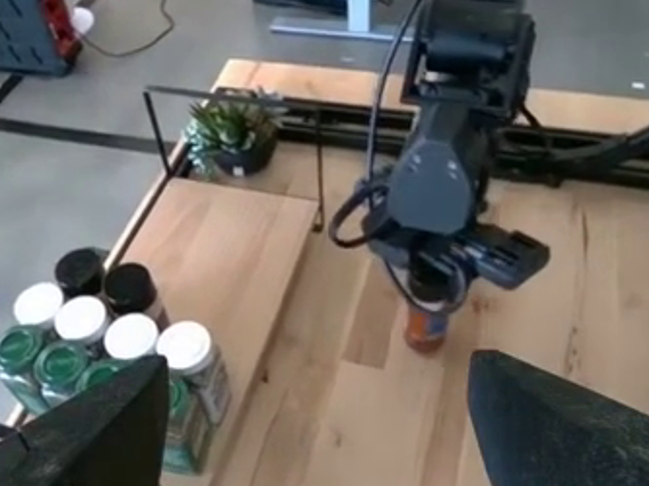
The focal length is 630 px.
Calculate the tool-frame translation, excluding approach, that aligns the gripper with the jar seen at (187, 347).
left: 6.6cm, down: 17.6cm
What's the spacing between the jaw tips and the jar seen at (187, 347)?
40.7cm
